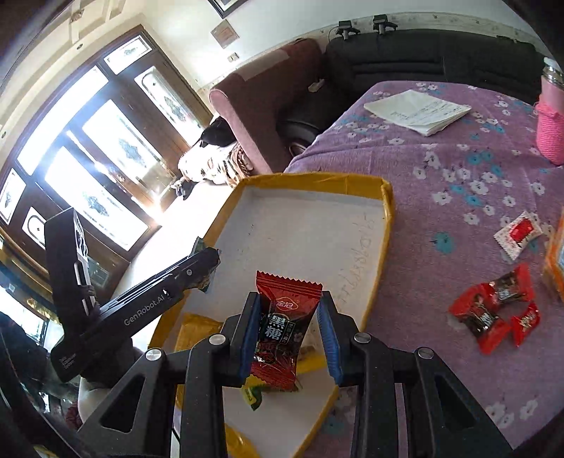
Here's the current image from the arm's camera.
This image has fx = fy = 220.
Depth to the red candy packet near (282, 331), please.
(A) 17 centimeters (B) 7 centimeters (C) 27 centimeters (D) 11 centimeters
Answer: (D)
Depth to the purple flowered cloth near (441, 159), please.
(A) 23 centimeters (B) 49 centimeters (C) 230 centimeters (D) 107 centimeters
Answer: (A)
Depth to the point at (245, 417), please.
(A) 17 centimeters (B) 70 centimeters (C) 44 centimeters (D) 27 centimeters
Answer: (A)
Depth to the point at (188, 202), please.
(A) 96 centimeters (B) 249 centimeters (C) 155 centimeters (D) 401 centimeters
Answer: (B)
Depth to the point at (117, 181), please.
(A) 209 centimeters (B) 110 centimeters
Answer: (A)
